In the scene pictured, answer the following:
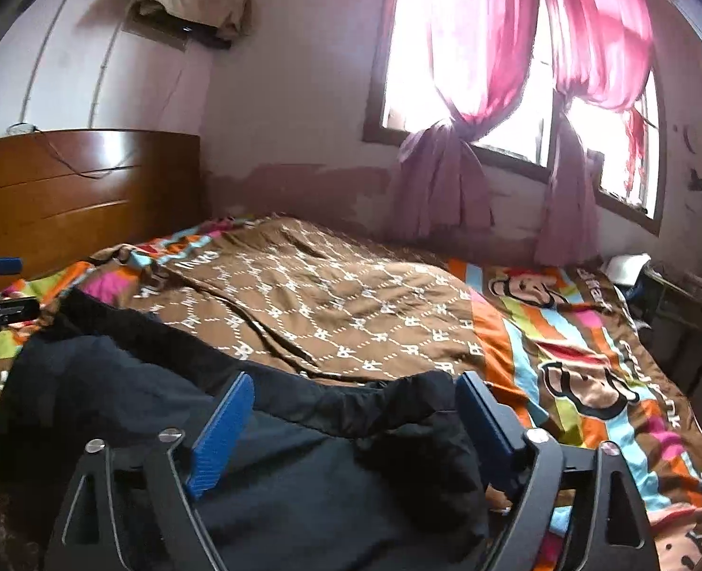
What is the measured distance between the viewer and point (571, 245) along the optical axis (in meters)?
1.06

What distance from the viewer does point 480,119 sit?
106.1 cm

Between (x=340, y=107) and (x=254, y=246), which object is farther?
(x=340, y=107)

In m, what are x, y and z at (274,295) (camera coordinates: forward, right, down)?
(0.591, -0.157, 0.020)

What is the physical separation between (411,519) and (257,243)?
940mm

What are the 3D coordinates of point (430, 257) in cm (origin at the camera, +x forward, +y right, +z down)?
(110.6, 30.8, -11.1)

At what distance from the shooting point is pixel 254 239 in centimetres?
97.3

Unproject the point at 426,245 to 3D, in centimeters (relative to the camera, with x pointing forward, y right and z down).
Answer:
(124.1, 32.9, -17.6)

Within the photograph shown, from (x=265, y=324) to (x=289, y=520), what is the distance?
0.39 m

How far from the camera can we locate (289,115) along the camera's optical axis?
124.9 centimetres

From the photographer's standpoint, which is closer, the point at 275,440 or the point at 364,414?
the point at 275,440

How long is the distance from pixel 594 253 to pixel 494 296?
0.74 meters

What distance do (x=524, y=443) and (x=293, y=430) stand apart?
0.564 ft

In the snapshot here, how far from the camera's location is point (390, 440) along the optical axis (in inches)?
7.40

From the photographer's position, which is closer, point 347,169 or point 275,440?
point 275,440

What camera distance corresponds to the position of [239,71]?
47.18 inches

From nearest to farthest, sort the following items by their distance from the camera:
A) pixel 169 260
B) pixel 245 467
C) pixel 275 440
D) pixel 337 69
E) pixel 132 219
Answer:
pixel 245 467, pixel 275 440, pixel 169 260, pixel 132 219, pixel 337 69

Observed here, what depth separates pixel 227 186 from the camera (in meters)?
1.42

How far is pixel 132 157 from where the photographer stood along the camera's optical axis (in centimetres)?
88.2

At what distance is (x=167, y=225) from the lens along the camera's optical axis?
118.0 cm

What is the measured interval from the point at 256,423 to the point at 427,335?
0.36m

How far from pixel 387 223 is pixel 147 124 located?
123.4 centimetres

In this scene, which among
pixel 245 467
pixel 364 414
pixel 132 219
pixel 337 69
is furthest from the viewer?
pixel 337 69
